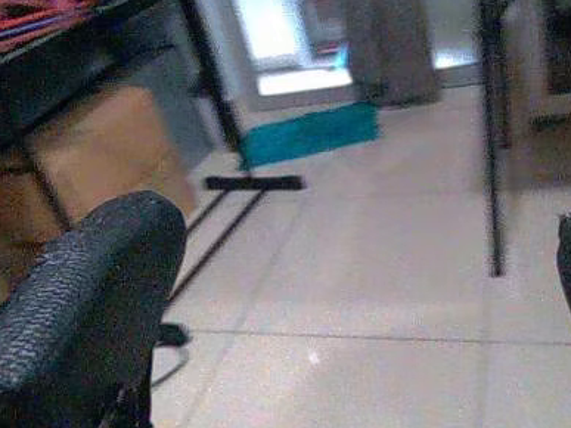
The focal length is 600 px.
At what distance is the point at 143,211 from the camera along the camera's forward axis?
0.302ft

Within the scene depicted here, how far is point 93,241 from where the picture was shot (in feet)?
0.259

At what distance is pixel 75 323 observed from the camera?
0.220ft

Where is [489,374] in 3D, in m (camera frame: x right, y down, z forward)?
(0.362, 0.284, 1.068)

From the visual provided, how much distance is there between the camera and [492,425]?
0.990m

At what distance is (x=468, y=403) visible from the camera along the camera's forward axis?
1034mm

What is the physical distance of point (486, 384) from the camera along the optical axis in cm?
105.3

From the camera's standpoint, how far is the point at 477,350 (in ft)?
3.662

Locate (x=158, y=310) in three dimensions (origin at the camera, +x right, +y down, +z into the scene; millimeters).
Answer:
(-19, 14, 92)

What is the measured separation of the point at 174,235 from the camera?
0.099 m

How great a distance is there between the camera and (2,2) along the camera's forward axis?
1.101m

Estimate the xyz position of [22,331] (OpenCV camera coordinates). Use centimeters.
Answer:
(-2.7, 1.2, 6.4)
